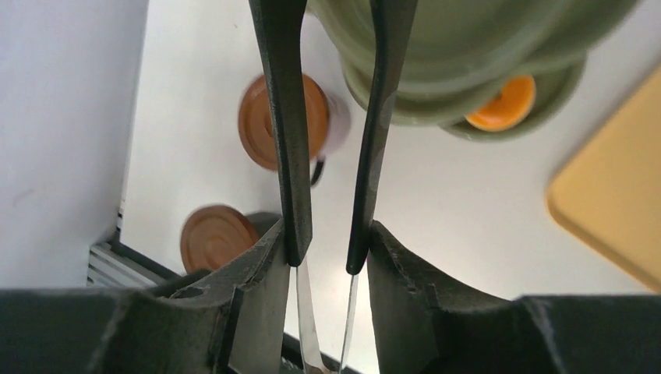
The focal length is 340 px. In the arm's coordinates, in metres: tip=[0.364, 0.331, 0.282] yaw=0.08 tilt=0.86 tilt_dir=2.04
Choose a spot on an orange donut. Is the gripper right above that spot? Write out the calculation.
Orange donut: pixel (506, 111)
Going straight down, the gripper lands at: (329, 225)
Error right in the picture ≈ 0.083 m
Error up in the picture ≈ 0.072 m
Picture right, in the arm's axes = (cos(yaw), sin(yaw)) = (cos(0.08), sin(0.08)) = (0.997, 0.080)
Picture up, in the arm's axes = (-sin(yaw), cos(yaw)) = (-0.080, 0.997)
Move = error right * picture right + error up * picture up = 0.083 * (0.997, 0.080) + 0.072 * (-0.080, 0.997) = (0.077, 0.078) m
Goal = tip + move = (0.364, 0.331) + (0.077, 0.078) = (0.441, 0.409) m
Distance to move = sqrt(0.077^2 + 0.078^2) = 0.110 m
Lined up (within 0.02 m)? 0.110 >= 0.02, so no
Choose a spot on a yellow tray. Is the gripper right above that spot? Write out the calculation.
Yellow tray: pixel (604, 190)
Going straight down, the gripper lands at: (329, 225)
Error right in the picture ≈ 0.177 m
Error up in the picture ≈ -0.005 m (measured parallel to the ground, though from here the point appears above the landing spot)
Picture right, in the arm's axes = (cos(yaw), sin(yaw)) = (cos(0.08), sin(0.08)) = (0.997, 0.080)
Picture up, in the arm's axes = (-sin(yaw), cos(yaw)) = (-0.080, 0.997)
Move = error right * picture right + error up * picture up = 0.177 * (0.997, 0.080) + (-0.005) * (-0.080, 0.997) = (0.177, 0.009) m
Goal = tip + move = (0.364, 0.331) + (0.177, 0.009) = (0.541, 0.340) m
Distance to move = sqrt(0.177^2 + 0.009^2) = 0.177 m
Lined up (within 0.02 m)? 0.177 >= 0.02, so no
